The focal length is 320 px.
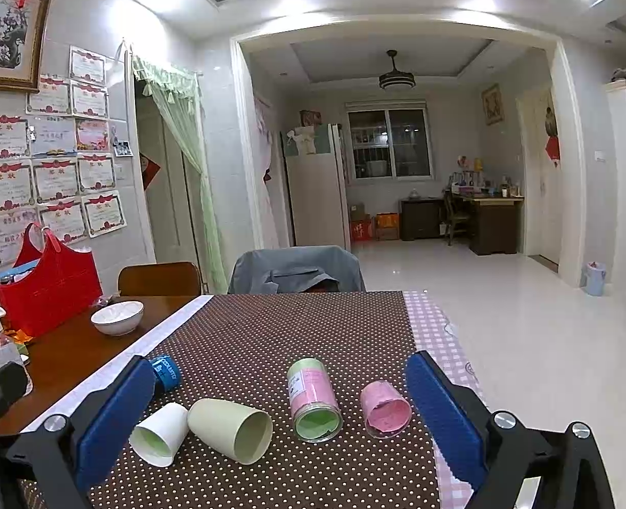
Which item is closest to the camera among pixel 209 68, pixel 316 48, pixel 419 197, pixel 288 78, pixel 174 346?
pixel 174 346

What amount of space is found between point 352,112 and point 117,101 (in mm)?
4235

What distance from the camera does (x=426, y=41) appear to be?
303.0cm

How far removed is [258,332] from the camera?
0.742 metres

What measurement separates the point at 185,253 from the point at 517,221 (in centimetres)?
402.1

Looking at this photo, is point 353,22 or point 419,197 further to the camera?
point 419,197

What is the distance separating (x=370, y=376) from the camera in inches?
20.98

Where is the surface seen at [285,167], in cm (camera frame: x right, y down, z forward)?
(-34.8, -115.7, 407.9)

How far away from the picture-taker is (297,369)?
469 mm

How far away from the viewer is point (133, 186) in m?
1.598

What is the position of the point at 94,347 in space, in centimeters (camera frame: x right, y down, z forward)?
(-58.5, 24.9, 67.5)

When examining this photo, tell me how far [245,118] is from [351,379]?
247.8 centimetres

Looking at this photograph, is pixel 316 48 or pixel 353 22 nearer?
pixel 353 22

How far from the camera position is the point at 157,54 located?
1.762 m

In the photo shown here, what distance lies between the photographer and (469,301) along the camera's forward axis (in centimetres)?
247.5

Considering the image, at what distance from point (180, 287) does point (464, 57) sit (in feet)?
14.574

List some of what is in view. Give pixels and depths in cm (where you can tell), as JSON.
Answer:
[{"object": "pale green cup", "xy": [231, 428], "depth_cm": 33.3}, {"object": "white paper cup", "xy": [157, 435]}, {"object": "small pink cup", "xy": [384, 408], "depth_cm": 38.1}]

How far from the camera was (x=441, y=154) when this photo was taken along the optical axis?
4.861 meters
